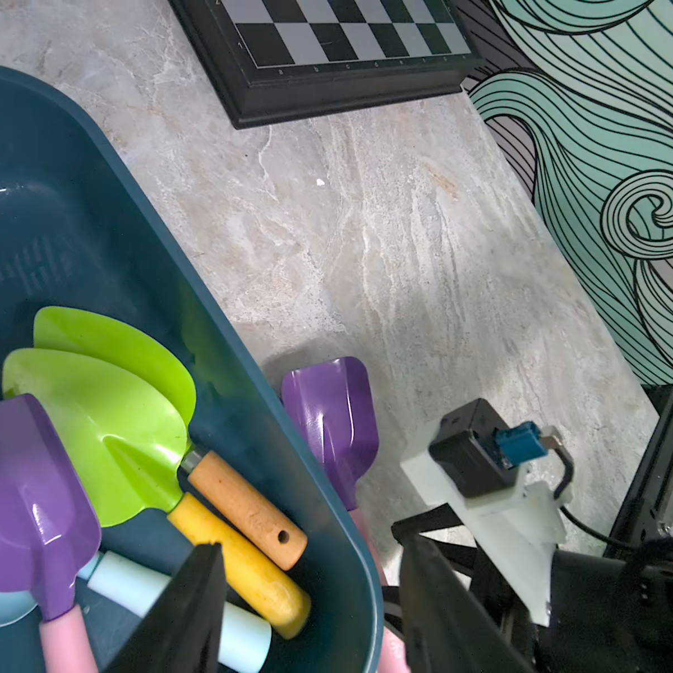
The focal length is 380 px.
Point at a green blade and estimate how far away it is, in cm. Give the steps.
Location: (121, 428)
Edges: (50, 350), (170, 509)
Size in the image = sqrt((170 - 50)^2 + (509 - 350)^2) = 199 px
Real size: about 10.4 cm
Depth = focal length * real size / size in the image = 380 * 10.4 / 199 = 19.9 cm
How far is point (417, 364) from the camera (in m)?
0.346
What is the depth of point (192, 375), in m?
0.246
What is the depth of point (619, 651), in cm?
16.7
